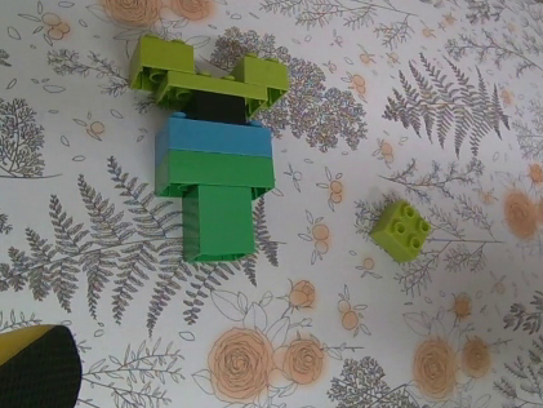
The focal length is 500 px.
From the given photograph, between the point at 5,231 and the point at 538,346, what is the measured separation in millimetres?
397

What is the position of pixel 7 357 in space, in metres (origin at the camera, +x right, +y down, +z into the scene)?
(-0.041, 0.023, 0.082)

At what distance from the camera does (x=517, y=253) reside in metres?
0.426

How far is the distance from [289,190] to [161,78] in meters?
0.110

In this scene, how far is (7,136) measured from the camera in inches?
10.88

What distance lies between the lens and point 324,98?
0.376 m

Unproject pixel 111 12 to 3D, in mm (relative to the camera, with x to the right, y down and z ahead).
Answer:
(-102, -122, 319)

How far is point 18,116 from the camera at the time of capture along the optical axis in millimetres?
281

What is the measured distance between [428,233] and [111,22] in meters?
0.272

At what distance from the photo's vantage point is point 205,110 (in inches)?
11.66

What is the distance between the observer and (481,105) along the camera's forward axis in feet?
1.500

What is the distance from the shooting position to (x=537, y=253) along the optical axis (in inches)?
17.21

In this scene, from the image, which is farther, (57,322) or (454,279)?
(454,279)

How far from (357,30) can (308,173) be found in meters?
0.145

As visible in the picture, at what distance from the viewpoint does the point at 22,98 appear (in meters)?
0.284

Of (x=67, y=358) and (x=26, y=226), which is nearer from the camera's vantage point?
(x=67, y=358)

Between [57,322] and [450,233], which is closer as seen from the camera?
[57,322]

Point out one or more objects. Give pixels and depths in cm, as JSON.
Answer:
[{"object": "loose small lime-green brick", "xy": [401, 230], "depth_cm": 35.2}]
